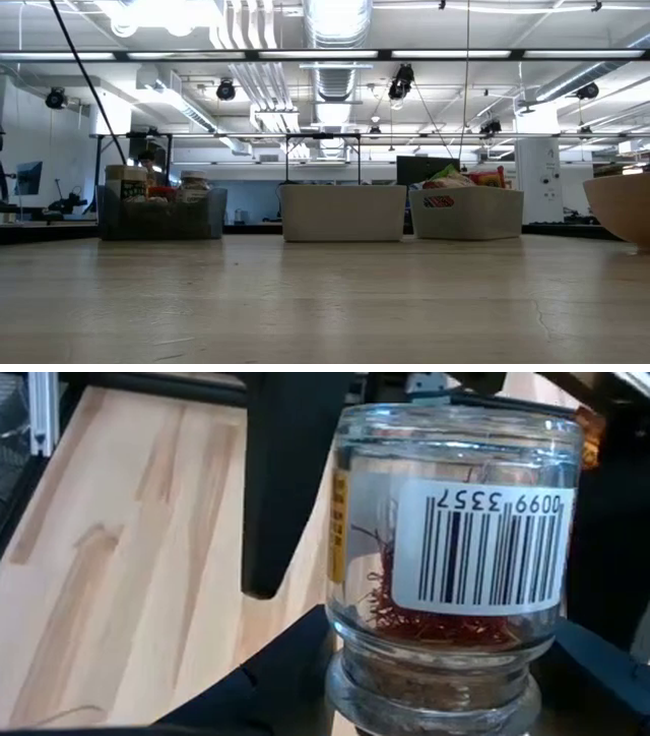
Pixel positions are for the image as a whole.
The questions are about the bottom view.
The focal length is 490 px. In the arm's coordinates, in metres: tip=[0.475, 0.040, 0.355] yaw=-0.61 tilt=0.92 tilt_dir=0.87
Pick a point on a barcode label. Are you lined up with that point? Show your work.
Barcode label: at (486, 551)
Where the gripper would land if lowered straight down: (433, 631)
Offset right in the picture ≈ -0.002 m
Offset up in the picture ≈ -0.005 m (measured in the arm's xy plane; from this camera angle, the point appears above the landing spot)
Picture right, in the arm's axes = (cos(yaw), sin(yaw)) = (cos(-0.61), sin(-0.61)) = (0.820, -0.573)
Picture up, in the arm's axes = (-sin(yaw), cos(yaw)) = (0.573, 0.820)
Move = offset right × picture right + offset up × picture up = -0.002 × (0.820, -0.573) + (-0.005) × (0.573, 0.820) = (-0.005, -0.003) m
Target = tip + move = (0.475, 0.040) + (-0.005, -0.003) = (0.470, 0.037) m
Length of the move = √((-0.005)² + (-0.003)²) = 0.006 m
Lined up (within 0.02 m)? 0.006 < 0.02, so yes
